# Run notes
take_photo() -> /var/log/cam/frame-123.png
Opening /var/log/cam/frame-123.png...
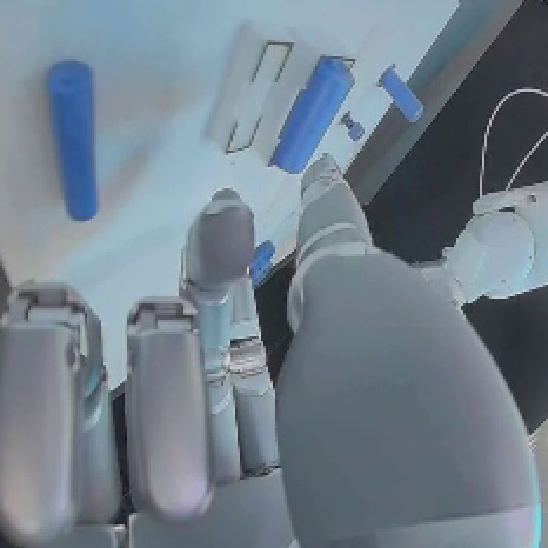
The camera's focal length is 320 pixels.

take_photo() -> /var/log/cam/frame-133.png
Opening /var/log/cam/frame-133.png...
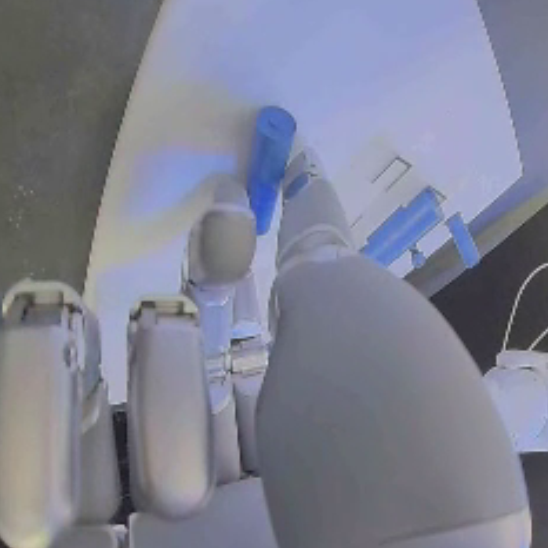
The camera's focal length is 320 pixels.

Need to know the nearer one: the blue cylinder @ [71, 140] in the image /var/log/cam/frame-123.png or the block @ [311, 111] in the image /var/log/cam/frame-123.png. blue cylinder
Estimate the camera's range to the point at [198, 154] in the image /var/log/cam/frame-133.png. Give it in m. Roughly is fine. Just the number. 0.11
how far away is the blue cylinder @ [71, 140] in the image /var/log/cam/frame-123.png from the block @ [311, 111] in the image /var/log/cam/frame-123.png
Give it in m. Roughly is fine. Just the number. 0.12
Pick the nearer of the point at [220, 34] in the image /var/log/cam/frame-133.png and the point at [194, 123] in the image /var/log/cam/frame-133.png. point at [220, 34] in the image /var/log/cam/frame-133.png
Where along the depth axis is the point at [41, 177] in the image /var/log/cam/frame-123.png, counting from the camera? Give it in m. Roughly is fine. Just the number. 0.10
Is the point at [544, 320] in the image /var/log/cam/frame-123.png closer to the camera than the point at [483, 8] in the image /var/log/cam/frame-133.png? Nope
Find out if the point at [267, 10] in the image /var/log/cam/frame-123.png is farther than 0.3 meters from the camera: Nope
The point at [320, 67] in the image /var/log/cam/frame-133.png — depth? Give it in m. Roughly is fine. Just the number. 0.10
